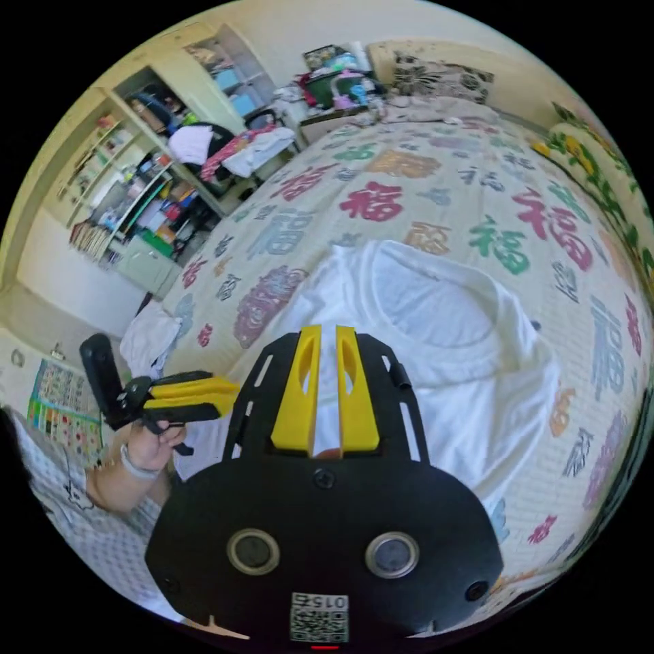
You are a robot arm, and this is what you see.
camera depth of pixel [335, 287]	22 centimeters
estimated depth of pixel [223, 240]	38 centimeters
pixel [204, 452] camera range	21 centimeters
line length pixel [325, 203] to pixel [335, 287]	19 centimeters
